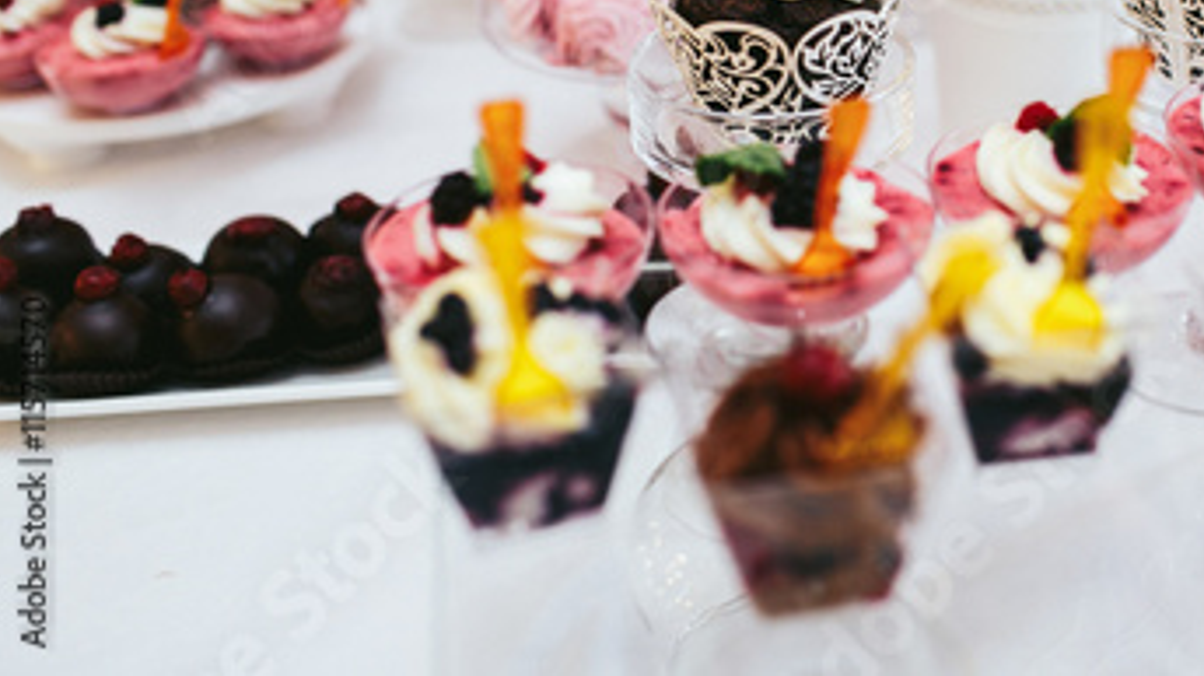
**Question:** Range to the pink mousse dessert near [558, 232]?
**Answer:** 24.8 in

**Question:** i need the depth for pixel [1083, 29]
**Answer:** 32.8 in

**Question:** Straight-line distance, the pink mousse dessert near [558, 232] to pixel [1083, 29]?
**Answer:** 10.1 in

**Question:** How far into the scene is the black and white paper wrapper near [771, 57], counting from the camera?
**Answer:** 27.9 in

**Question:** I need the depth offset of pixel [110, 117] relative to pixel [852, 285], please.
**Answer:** 10.1 in

